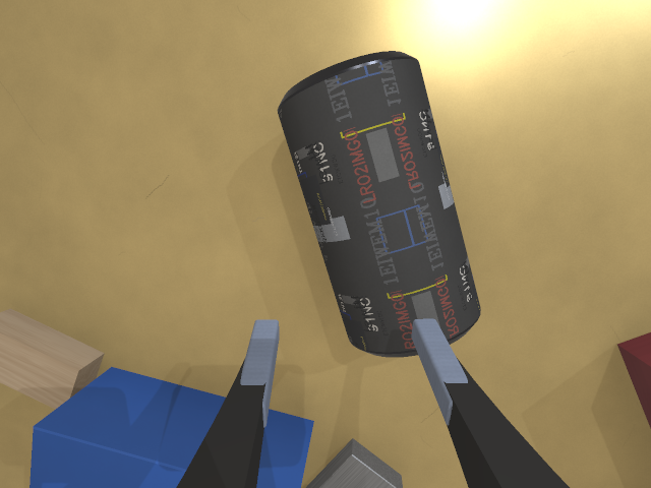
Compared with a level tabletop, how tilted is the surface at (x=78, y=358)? 90 degrees
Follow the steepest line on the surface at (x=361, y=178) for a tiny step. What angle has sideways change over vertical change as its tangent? 82 degrees
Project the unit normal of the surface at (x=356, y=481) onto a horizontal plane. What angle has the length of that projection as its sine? 0 degrees
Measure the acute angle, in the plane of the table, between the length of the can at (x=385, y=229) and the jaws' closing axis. 72 degrees
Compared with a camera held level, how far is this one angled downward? 78 degrees
